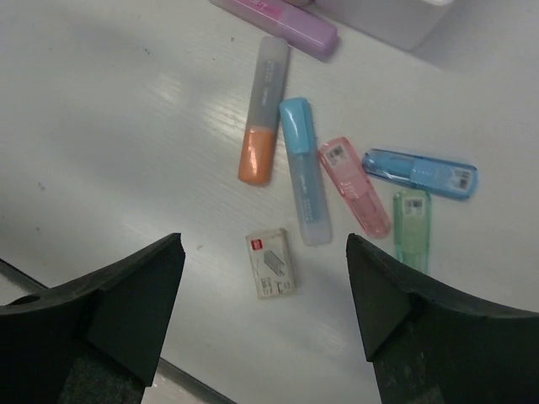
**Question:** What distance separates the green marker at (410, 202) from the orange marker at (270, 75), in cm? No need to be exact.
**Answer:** 15 cm

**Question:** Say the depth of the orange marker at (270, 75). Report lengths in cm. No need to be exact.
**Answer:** 26 cm

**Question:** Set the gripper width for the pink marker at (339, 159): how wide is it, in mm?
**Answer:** 23 mm

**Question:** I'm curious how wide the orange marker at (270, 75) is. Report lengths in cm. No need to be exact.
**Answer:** 2 cm

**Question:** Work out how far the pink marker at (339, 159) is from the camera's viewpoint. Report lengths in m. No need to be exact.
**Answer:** 0.26 m

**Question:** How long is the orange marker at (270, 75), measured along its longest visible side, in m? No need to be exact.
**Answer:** 0.12 m

